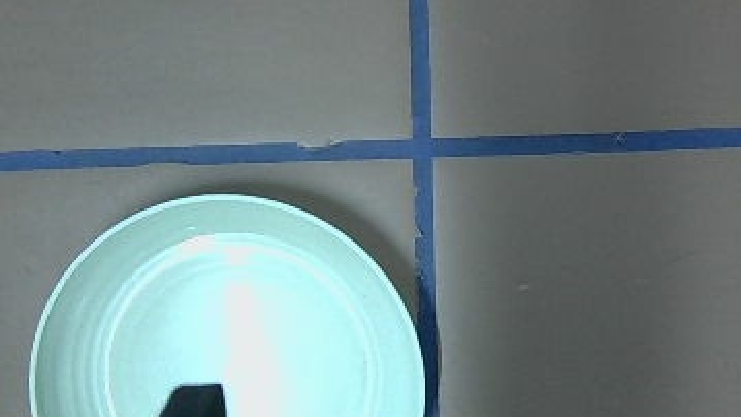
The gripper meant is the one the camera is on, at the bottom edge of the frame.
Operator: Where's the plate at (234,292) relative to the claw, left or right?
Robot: left
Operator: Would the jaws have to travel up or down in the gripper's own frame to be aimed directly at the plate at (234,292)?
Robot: down
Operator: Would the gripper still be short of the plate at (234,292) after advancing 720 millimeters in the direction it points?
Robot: no
